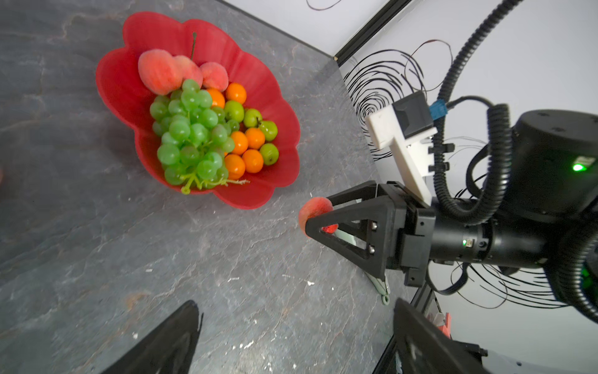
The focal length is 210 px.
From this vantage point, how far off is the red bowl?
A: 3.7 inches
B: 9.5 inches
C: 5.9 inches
B

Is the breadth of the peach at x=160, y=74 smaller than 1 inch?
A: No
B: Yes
A

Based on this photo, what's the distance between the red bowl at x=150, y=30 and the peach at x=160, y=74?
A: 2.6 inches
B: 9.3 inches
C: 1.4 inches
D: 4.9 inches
A

